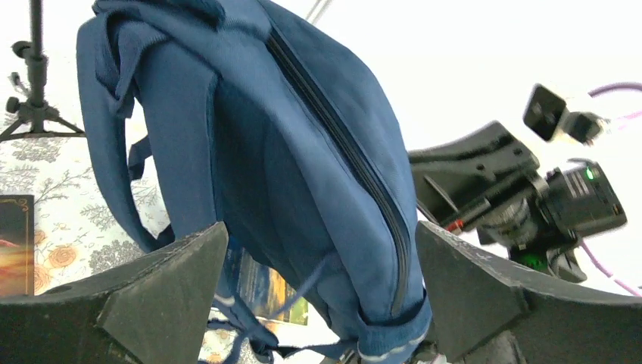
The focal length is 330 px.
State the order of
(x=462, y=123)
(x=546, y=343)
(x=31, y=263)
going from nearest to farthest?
(x=546, y=343) → (x=31, y=263) → (x=462, y=123)

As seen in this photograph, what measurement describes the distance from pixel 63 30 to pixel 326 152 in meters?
0.606

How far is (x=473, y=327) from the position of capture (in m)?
0.090

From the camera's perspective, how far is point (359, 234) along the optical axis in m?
0.217

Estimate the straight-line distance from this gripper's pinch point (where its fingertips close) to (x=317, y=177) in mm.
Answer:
58

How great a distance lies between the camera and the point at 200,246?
118mm

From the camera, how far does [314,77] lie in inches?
8.01

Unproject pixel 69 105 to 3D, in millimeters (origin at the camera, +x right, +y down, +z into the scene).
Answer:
(-413, -131, 525)

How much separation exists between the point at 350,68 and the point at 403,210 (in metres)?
0.100

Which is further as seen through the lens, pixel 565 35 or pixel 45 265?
pixel 565 35

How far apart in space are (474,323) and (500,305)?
0.017 metres

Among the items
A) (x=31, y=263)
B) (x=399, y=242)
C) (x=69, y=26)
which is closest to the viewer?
(x=399, y=242)

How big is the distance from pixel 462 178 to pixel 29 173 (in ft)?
1.814

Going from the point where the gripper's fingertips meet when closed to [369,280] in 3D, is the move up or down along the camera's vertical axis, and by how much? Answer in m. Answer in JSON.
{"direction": "down", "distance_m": 0.051}

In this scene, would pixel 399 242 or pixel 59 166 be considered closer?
pixel 399 242

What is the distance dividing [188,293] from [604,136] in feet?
1.083

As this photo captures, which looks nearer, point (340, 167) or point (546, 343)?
point (546, 343)

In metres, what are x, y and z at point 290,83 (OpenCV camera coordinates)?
(-0.020, -0.064, 0.205)

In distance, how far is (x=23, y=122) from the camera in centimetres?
42.4

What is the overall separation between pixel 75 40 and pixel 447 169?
0.664m

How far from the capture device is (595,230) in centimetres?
30.6

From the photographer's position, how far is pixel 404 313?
0.891 ft

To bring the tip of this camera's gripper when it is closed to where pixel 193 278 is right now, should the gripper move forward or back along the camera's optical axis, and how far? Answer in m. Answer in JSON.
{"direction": "back", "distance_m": 0.037}

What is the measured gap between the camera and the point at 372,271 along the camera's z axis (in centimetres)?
23.2

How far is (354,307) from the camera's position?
275 mm

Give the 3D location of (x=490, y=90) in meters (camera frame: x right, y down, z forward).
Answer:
(0.370, -0.209, 0.714)

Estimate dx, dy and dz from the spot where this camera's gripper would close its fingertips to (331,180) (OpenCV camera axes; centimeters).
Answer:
(0.8, -2.2, 5.4)
